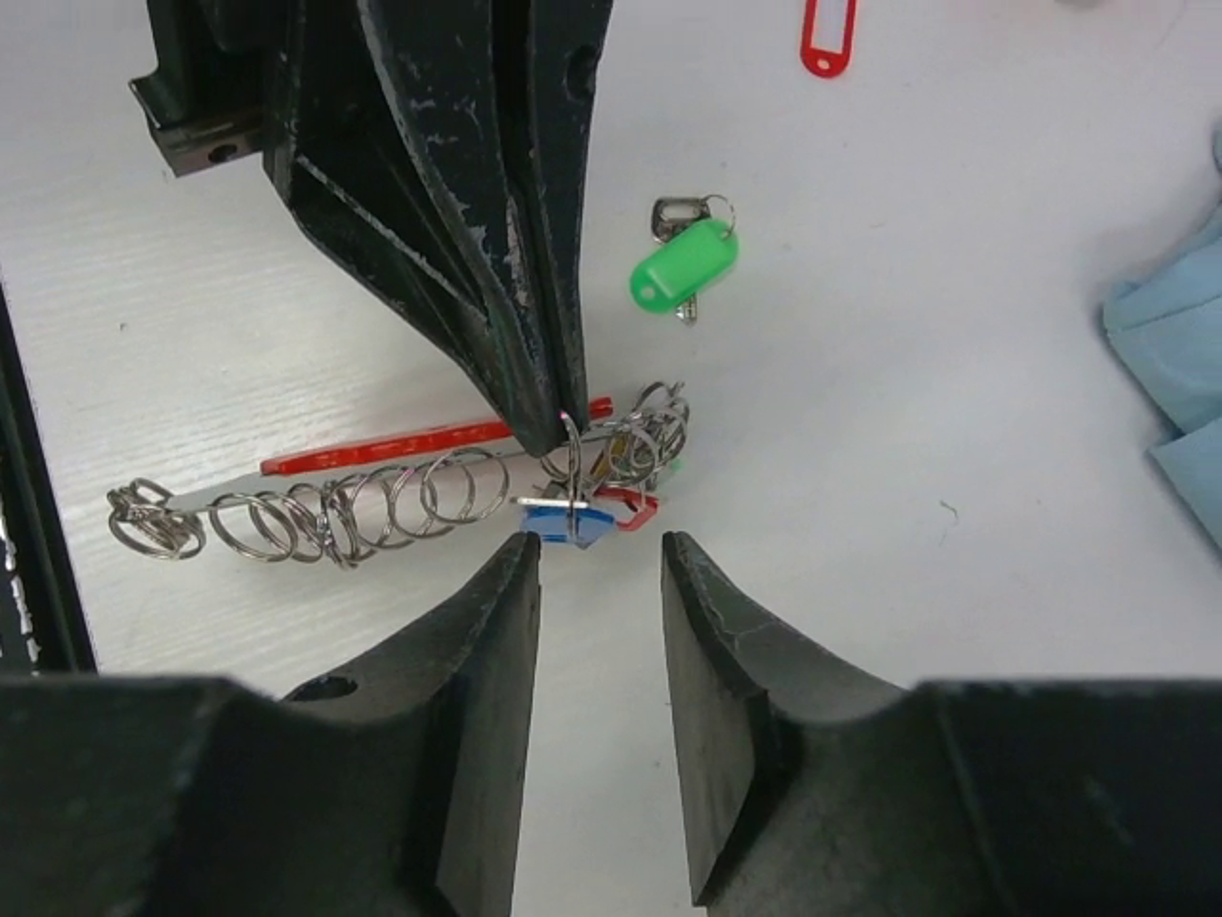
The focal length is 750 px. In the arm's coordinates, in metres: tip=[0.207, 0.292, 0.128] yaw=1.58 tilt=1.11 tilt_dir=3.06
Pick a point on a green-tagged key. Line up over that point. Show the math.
Green-tagged key: pixel (701, 253)
Where the gripper would land: (544, 577)
Gap right in the picture: about 0.057 m
Gap up in the picture: about 0.123 m
Picture right, in the arm's axes = (cos(yaw), sin(yaw)) = (cos(1.58), sin(1.58)) = (-0.009, 1.000)
Picture up, in the arm's axes = (-sin(yaw), cos(yaw)) = (-1.000, -0.009)
Move = gap right * picture right + gap up * picture up = 0.057 * (-0.009, 1.000) + 0.123 * (-1.000, -0.009) = (-0.124, 0.056) m
Goal = tip + move = (0.207, 0.292) + (-0.124, 0.056) = (0.083, 0.348) m
Length of the move = sqrt((-0.124)^2 + 0.056^2) = 0.136 m
Lined up before moving (within 0.02 m)? 0.136 >= 0.02, so no
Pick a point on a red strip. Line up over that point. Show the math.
Red strip: pixel (430, 440)
Where the gripper would land: (544, 577)
Gap right in the picture: about -0.042 m
Gap up in the picture: about 0.048 m
Picture right, in the arm's axes = (cos(yaw), sin(yaw)) = (cos(1.58), sin(1.58)) = (-0.009, 1.000)
Picture up, in the arm's axes = (-sin(yaw), cos(yaw)) = (-1.000, -0.009)
Move = gap right * picture right + gap up * picture up = -0.042 * (-0.009, 1.000) + 0.048 * (-1.000, -0.009) = (-0.048, -0.042) m
Goal = tip + move = (0.207, 0.292) + (-0.048, -0.042) = (0.159, 0.250) m
Length of the move = sqrt((-0.048)^2 + (-0.042)^2) = 0.064 m
Lined up before moving (within 0.02 m)? 0.064 >= 0.02, so no
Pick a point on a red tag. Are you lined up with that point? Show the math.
Red tag: pixel (829, 33)
Where the gripper would land: (544, 577)
Gap right in the picture: about 0.121 m
Gap up in the picture: about 0.237 m
Picture right, in the arm's axes = (cos(yaw), sin(yaw)) = (cos(1.58), sin(1.58)) = (-0.009, 1.000)
Picture up, in the arm's axes = (-sin(yaw), cos(yaw)) = (-1.000, -0.009)
Move = gap right * picture right + gap up * picture up = 0.121 * (-0.009, 1.000) + 0.237 * (-1.000, -0.009) = (-0.238, 0.119) m
Goal = tip + move = (0.207, 0.292) + (-0.238, 0.119) = (-0.031, 0.411) m
Length of the move = sqrt((-0.238)^2 + 0.119^2) = 0.266 m
Lined up (within 0.02 m)? 0.266 >= 0.02, so no
